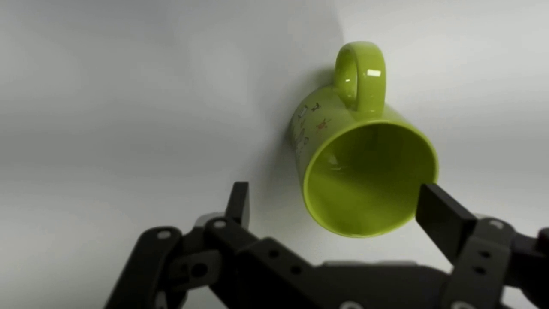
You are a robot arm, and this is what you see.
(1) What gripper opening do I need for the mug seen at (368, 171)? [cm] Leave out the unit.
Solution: 7.1
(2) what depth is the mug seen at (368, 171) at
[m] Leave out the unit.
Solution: 0.258
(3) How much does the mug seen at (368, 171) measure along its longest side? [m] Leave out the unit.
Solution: 0.118
